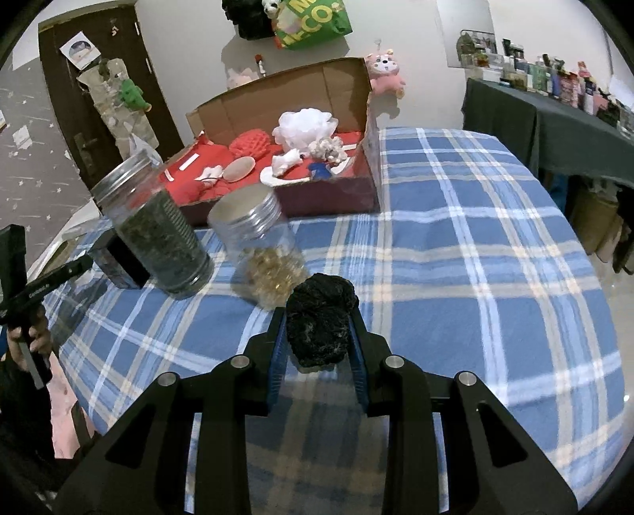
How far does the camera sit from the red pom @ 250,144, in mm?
369 millimeters.

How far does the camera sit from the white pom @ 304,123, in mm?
325 millimeters.

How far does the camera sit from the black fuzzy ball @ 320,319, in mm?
101 millimeters.

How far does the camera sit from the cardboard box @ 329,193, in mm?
205 millimeters.

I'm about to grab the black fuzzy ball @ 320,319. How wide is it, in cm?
2.8 centimeters.

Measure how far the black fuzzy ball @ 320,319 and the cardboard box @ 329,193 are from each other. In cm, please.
13.0 centimeters.

